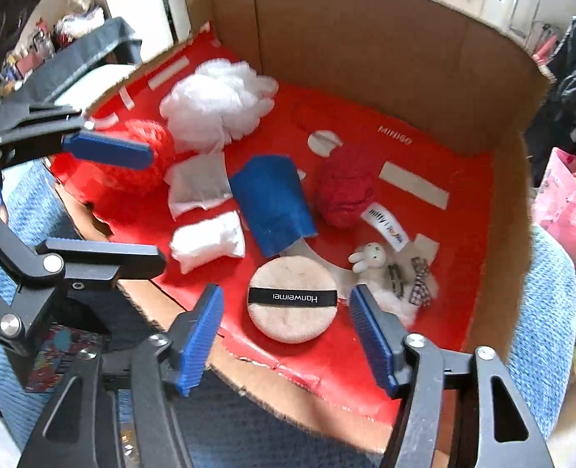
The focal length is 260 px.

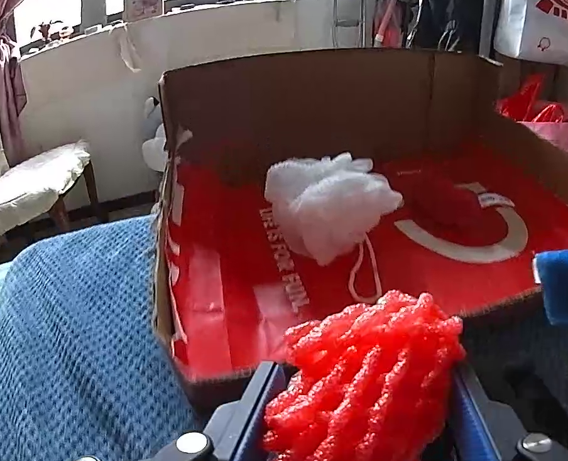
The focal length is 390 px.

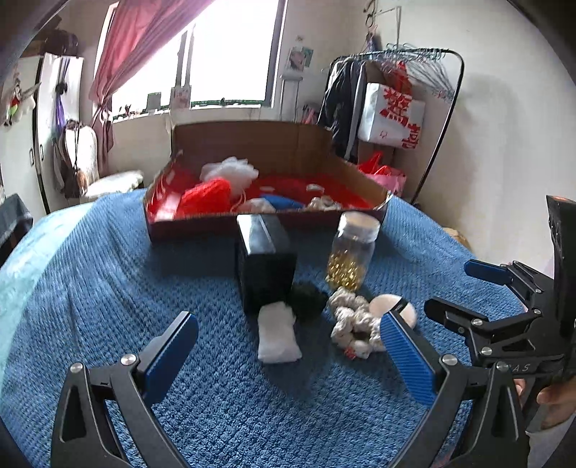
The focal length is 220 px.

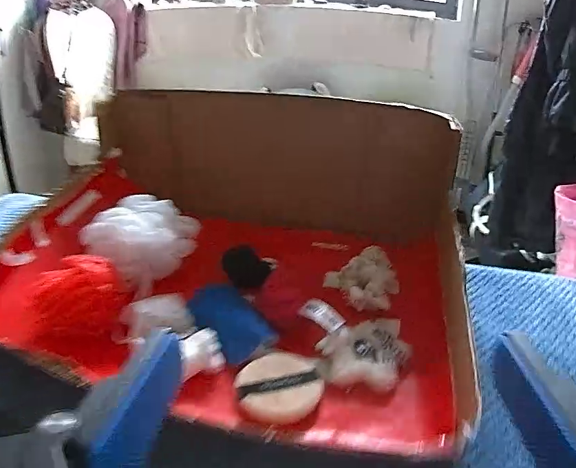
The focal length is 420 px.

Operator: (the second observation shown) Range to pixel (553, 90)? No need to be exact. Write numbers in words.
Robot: one hundred one centimetres
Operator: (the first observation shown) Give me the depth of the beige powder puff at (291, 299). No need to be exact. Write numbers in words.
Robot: fifteen centimetres
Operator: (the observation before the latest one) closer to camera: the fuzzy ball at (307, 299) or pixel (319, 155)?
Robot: the fuzzy ball at (307, 299)
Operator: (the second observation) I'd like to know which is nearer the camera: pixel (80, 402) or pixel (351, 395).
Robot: pixel (351, 395)
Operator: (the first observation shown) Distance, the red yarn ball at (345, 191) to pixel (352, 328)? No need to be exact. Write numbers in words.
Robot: nine centimetres
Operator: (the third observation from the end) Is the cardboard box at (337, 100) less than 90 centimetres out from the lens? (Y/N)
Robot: Y
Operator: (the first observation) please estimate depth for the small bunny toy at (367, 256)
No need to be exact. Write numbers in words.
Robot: fifteen centimetres
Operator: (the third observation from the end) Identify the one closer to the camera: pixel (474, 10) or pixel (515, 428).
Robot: pixel (515, 428)
